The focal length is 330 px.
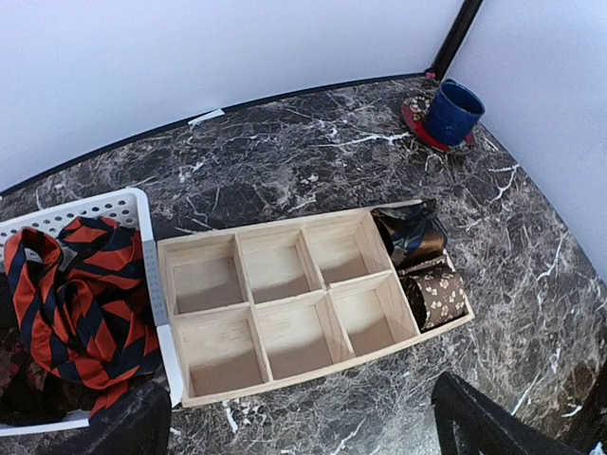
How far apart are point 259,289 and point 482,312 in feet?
0.967

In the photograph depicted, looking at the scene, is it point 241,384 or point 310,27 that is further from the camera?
point 310,27

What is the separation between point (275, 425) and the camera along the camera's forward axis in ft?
0.918

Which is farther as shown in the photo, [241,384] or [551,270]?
[551,270]

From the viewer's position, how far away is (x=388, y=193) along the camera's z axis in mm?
452

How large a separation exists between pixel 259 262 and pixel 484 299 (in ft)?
1.005

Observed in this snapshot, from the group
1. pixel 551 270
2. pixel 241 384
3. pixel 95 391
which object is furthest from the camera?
pixel 551 270

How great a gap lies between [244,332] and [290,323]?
0.050 metres

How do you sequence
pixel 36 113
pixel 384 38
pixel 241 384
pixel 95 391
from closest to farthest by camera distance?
pixel 95 391 → pixel 241 384 → pixel 36 113 → pixel 384 38

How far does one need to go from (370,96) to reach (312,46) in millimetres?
147

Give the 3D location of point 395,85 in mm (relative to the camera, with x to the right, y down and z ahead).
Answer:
(208, -298, 614)

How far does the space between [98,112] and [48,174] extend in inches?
4.69

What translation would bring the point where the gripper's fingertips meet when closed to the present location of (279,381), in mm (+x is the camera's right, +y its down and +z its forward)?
(-16, 76, 163)

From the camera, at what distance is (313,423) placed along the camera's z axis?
286mm

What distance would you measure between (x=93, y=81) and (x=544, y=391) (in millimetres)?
758

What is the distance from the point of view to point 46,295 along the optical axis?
248mm

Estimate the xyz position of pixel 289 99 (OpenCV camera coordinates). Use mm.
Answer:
(-10, -222, 529)

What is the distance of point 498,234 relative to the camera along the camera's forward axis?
45.2 centimetres

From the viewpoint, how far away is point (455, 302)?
311mm

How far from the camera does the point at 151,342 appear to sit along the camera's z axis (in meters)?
0.242

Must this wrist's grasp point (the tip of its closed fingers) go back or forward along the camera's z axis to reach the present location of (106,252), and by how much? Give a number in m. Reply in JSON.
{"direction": "forward", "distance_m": 0.156}

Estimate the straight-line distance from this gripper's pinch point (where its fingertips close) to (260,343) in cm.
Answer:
18.9

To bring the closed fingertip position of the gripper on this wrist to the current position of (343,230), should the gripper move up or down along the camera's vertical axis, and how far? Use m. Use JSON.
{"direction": "up", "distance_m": 0.051}

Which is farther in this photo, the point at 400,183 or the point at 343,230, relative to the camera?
the point at 400,183

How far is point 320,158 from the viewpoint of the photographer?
18.34 inches

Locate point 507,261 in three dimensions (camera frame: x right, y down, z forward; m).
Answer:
(0.329, 0.051, 0.429)

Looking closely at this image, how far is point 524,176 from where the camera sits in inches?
21.56
